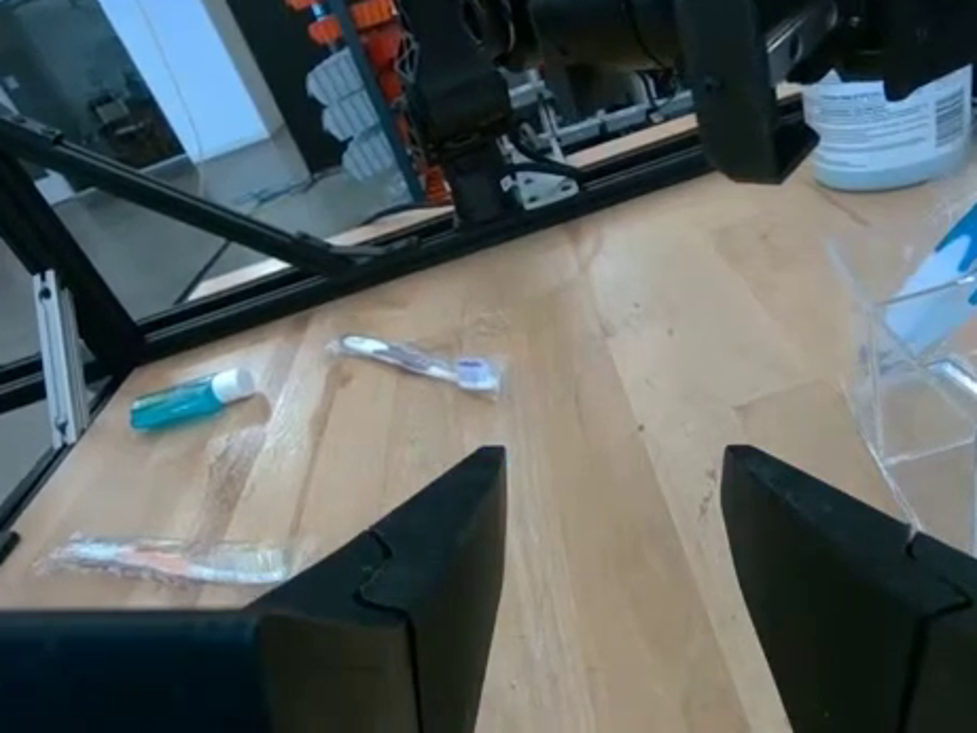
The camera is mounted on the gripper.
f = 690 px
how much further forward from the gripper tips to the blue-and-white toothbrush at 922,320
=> 11.8 cm from the fingertips.
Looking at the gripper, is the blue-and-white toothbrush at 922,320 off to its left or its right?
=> That's right.
